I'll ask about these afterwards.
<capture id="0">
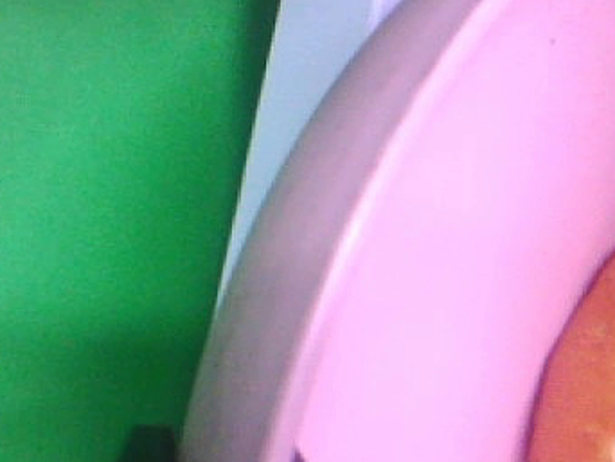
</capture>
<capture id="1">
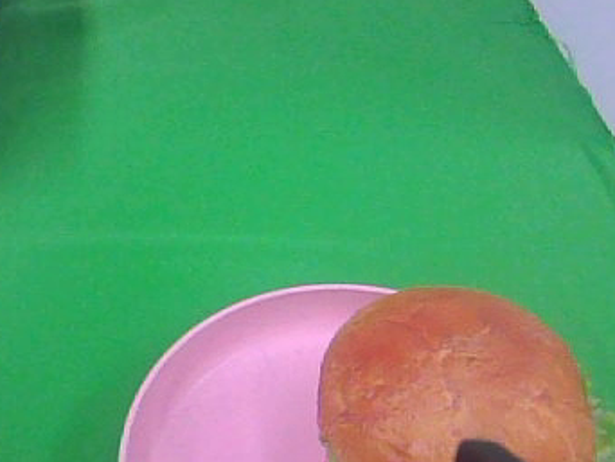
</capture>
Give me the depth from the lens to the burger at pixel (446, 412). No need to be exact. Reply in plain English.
By my estimate, the burger at pixel (446, 412) is 33 cm from the camera.
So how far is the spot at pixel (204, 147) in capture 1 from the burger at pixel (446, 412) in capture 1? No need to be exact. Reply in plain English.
Measured in 3D, the distance from the spot at pixel (204, 147) in capture 1 to the burger at pixel (446, 412) in capture 1 is 31 cm.
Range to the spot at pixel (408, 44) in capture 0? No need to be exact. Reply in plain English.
The estimated depth of the spot at pixel (408, 44) in capture 0 from the camera is 10 cm.
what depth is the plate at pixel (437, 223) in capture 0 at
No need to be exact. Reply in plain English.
The scene depth at the plate at pixel (437, 223) in capture 0 is 14 cm.
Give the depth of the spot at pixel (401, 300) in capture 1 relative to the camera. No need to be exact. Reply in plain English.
From the lens, the spot at pixel (401, 300) in capture 1 is about 36 cm away.
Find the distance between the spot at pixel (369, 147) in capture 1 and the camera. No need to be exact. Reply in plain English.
The spot at pixel (369, 147) in capture 1 has a depth from the camera of 60 cm.
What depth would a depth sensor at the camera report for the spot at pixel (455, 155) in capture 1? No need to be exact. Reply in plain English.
The camera sees the spot at pixel (455, 155) in capture 1 at a depth of 60 cm.
